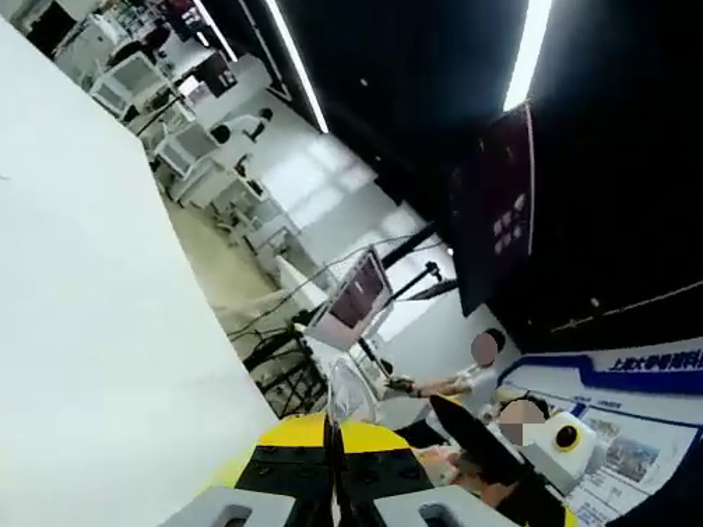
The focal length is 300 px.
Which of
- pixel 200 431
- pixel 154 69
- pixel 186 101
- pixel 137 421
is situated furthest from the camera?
pixel 186 101

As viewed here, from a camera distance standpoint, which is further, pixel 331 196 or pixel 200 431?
pixel 331 196

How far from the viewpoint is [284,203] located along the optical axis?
198.45 inches

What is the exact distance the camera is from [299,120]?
5.473 meters

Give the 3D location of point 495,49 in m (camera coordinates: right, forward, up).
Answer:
(1.137, 1.636, 1.656)

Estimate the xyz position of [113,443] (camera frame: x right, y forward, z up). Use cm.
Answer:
(-20.5, 15.7, -15.5)

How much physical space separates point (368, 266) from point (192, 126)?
2.413 m

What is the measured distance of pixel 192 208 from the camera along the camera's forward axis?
3.439 m

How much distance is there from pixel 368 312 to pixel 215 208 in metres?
4.298

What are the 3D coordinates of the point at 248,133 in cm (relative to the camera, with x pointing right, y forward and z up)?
(-113.0, 293.9, 146.8)

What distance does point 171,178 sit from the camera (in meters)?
2.883

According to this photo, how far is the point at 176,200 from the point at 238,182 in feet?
4.668

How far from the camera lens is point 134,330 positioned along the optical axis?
293mm

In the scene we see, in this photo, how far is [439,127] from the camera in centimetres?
295.3

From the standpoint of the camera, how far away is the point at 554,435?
192mm

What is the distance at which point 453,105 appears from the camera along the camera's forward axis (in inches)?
99.04

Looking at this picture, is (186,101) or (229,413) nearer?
(229,413)

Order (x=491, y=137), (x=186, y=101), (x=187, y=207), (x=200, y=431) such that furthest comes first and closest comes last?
(x=187, y=207), (x=186, y=101), (x=491, y=137), (x=200, y=431)

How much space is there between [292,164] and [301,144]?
1.543 feet

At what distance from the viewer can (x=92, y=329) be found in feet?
0.729

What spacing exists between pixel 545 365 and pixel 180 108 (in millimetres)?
5334

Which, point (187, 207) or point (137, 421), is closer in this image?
point (137, 421)

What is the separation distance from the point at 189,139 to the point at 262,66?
416.7 cm
